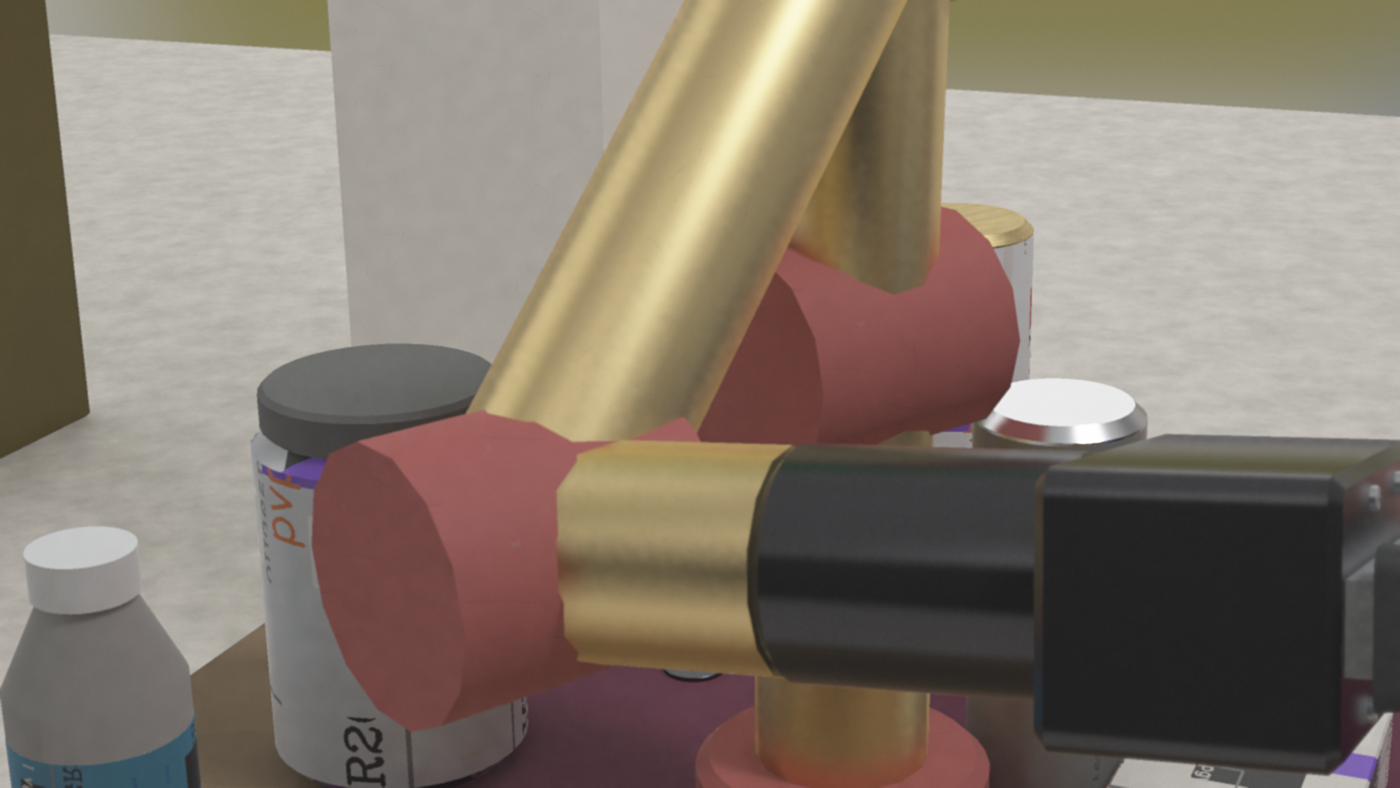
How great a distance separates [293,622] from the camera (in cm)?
73.2

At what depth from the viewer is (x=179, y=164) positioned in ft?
15.804

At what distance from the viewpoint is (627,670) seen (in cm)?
83.4

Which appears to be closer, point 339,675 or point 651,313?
point 651,313

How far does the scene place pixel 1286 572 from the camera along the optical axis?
41.6 cm

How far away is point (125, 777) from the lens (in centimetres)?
61.4

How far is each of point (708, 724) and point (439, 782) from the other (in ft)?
0.333

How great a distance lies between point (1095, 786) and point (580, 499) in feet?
0.892

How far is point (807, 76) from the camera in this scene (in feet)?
1.856

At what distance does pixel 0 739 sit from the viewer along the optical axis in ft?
7.620

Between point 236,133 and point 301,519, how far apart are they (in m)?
4.524

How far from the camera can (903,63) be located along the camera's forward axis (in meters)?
0.605

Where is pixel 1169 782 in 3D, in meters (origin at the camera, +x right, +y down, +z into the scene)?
(0.142, 0.117, 0.690)

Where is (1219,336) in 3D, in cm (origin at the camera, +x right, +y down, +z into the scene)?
(80.5, -8.9, 354.6)

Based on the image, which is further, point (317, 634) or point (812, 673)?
point (317, 634)

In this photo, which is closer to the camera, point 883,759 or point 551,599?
point 551,599

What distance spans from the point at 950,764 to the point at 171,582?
2132 millimetres

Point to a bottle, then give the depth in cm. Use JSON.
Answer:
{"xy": [95, 674], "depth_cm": 60.8}
